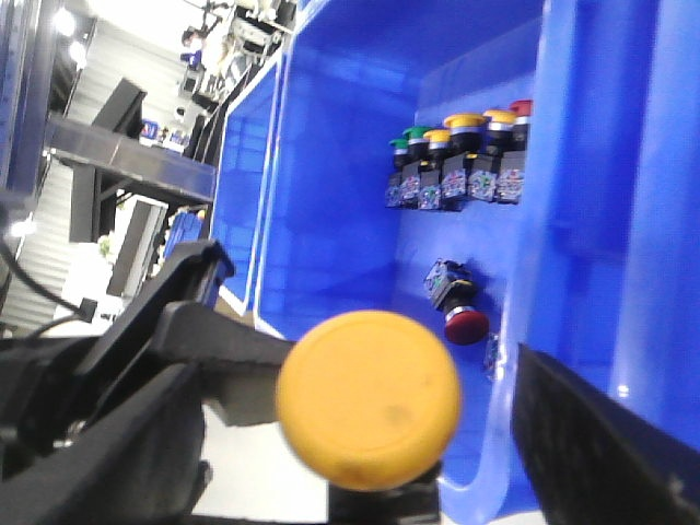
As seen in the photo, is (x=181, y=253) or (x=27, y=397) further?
(x=181, y=253)

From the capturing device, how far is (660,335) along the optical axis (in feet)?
0.49

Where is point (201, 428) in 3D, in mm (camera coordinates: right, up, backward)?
(-31, -38, -114)

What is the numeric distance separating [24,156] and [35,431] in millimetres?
928

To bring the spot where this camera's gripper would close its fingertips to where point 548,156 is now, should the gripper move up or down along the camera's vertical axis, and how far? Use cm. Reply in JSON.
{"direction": "up", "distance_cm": 6.6}

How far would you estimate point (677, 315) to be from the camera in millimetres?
147

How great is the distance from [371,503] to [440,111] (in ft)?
1.68

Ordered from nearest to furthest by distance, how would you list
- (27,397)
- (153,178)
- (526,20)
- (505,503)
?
(27,397) < (505,503) < (526,20) < (153,178)

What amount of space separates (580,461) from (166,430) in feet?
0.23

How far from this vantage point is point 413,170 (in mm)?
564

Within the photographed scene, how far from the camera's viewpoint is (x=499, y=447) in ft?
0.65

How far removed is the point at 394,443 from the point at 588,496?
0.04 meters

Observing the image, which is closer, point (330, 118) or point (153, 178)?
point (330, 118)

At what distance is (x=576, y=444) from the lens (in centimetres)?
8.8

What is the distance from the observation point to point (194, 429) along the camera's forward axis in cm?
10.9

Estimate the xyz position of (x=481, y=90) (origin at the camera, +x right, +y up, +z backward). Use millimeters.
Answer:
(131, 155, -524)

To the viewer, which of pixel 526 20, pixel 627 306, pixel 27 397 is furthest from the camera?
pixel 526 20

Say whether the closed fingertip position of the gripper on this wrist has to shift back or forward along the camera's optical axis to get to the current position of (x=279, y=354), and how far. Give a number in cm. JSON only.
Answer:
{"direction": "forward", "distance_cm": 4.8}

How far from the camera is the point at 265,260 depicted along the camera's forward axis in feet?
1.92

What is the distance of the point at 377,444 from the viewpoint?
0.11 metres

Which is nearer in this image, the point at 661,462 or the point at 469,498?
the point at 661,462

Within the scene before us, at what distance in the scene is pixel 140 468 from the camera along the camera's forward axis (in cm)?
8.6

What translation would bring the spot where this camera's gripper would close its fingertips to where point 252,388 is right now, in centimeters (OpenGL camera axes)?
(-3.3, -1.2, -5.3)

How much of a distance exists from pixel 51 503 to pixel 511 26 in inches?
20.08

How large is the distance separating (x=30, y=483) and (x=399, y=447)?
64mm

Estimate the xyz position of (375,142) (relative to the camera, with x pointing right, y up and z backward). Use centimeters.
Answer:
(3.4, 12.4, -62.3)

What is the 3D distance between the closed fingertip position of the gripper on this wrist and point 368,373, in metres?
0.005
